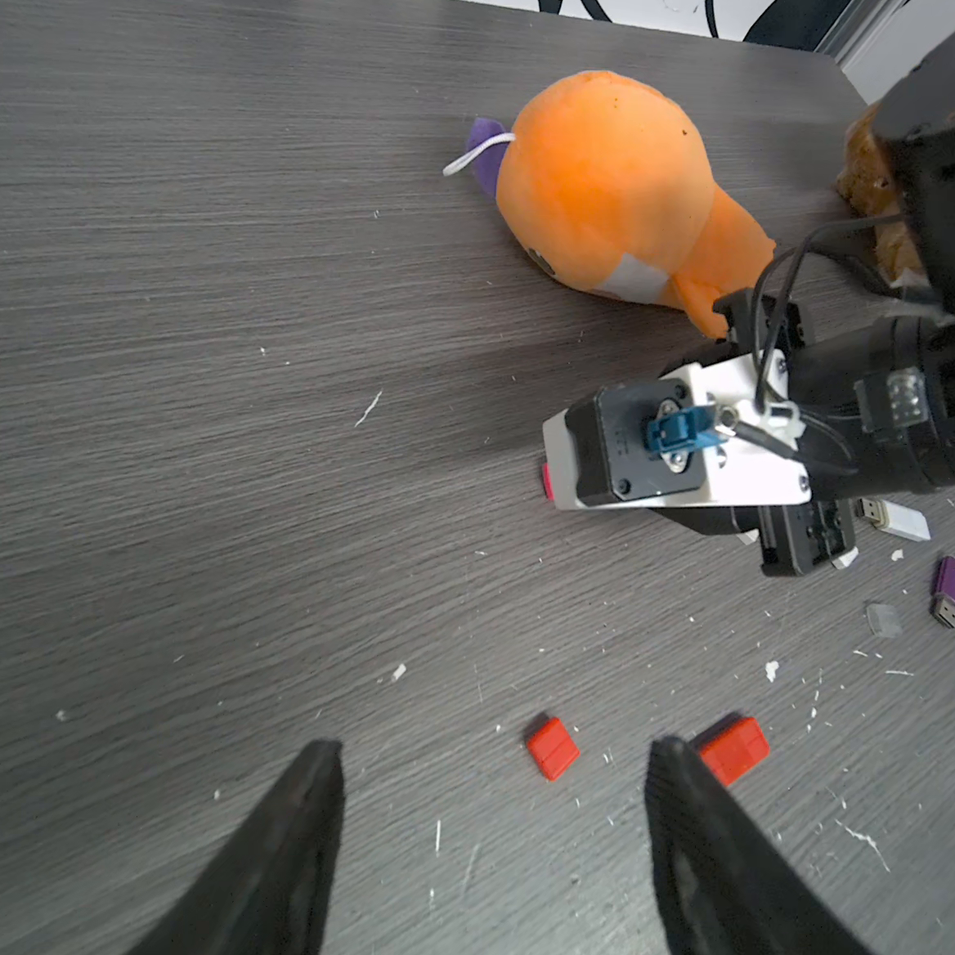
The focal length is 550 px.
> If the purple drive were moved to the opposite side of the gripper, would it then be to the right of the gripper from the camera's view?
No.
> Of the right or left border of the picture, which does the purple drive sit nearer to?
Right.
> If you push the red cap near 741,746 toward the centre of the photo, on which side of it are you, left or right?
Right.
